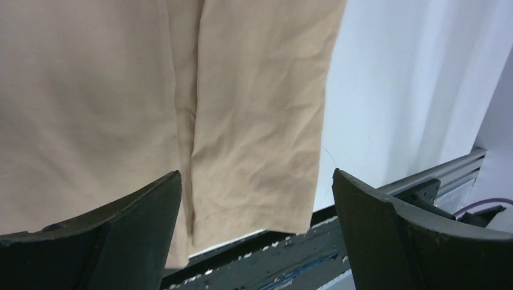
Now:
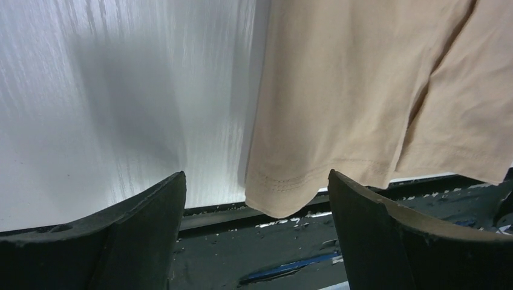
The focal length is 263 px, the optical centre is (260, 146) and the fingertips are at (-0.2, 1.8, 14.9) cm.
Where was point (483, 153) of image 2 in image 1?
[282, 208]
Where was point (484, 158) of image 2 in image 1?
[284, 212]
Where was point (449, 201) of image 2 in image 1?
[296, 245]
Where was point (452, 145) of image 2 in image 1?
[254, 205]
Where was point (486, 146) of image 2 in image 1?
[282, 201]
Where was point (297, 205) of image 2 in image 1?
out of view
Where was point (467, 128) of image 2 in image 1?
[259, 190]
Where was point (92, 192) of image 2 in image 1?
out of view
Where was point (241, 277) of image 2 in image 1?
out of view
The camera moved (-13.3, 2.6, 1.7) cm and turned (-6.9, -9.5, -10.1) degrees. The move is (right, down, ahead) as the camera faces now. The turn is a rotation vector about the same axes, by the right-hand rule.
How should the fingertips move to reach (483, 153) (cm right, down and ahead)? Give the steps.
In image 1: (282, 208)
Lens distortion: small
Without the rotation = (282, 208) rotated by (6.9, 9.5, 10.1) degrees = (317, 183)
Disparity in x = 317 - 483 = -166 px
Pixels from centre = 317 - 260 = 57 px
Depth = (focal length * move right - pixels from centre * move ahead) / disparity = (263 * (-13.3) - 57 * 1.7) / (-166) = (-3497.9 - 96.9) / (-166) = -3594.8 / (-166) = 21.7 cm
Right of the camera ~ 18.6 cm
Down from the camera ~ 0.6 cm
From the fingertips = (right, down, depth) - fingertips = (18.6, 0.6, 21.7) - (-0.2, 1.8, 14.9) = (18.8, -1.2, 6.8) cm
If I closed now, would that point be between the fingertips? no
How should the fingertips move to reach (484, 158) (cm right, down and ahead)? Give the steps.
In image 1: (284, 212)
Lens distortion: small
Without the rotation = (284, 212) rotated by (6.9, 9.5, 10.1) degrees = (318, 188)
Disparity in x = 318 - 484 = -166 px
Pixels from centre = 318 - 260 = 58 px
Depth = (focal length * move right - pixels from centre * move ahead) / disparity = (263 * (-13.3) - 58 * 1.7) / (-166) = (-3497.9 - 98.6) / (-166) = -3596.5 / (-166) = 21.7 cm
Right of the camera ~ 18.7 cm
Down from the camera ~ 1.0 cm
From the fingertips = (right, down, depth) - fingertips = (18.7, 1.0, 21.7) - (-0.2, 1.8, 14.9) = (18.9, -0.8, 6.8) cm
If I closed now, would that point be between the fingertips? no
